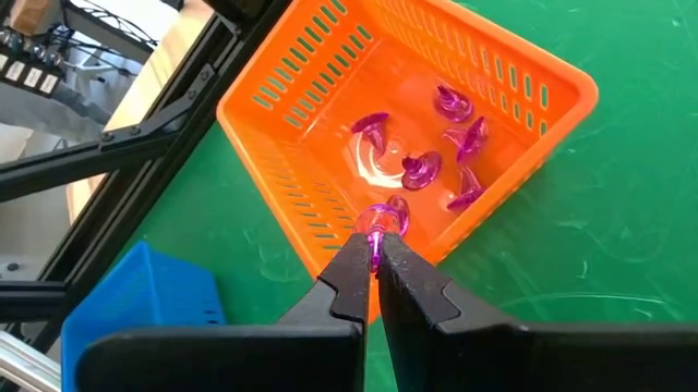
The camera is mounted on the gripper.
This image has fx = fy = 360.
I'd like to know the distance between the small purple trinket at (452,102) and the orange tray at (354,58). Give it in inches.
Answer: 2.9
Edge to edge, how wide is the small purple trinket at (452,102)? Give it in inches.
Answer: 0.6
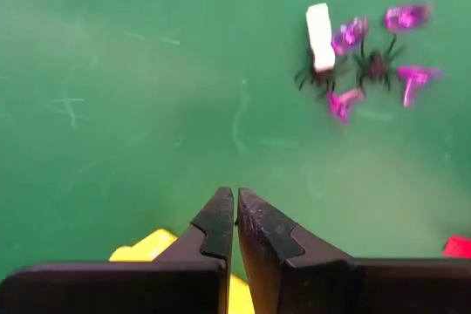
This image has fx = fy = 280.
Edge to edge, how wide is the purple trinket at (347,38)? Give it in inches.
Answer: 0.6
